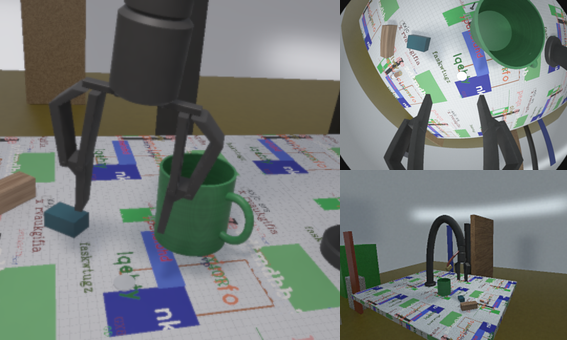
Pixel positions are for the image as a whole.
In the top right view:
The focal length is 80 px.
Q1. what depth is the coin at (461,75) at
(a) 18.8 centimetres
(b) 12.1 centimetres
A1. a

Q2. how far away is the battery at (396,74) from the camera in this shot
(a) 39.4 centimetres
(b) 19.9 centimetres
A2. b

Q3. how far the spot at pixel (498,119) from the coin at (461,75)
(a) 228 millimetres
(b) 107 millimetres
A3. a

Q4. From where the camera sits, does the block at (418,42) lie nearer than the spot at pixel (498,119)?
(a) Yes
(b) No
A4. a

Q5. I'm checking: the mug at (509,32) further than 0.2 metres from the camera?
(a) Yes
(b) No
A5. b

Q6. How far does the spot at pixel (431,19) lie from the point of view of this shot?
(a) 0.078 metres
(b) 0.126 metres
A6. b

